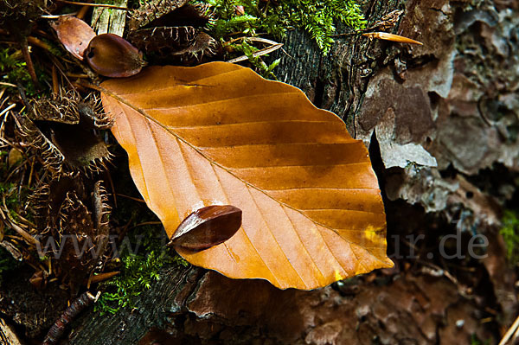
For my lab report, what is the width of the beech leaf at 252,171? Approx. 43 millimeters.
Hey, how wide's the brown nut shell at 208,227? Approx. 8 millimeters.
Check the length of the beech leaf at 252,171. Approx. 72 millimeters.
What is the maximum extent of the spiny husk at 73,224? Approx. 23 millimeters.
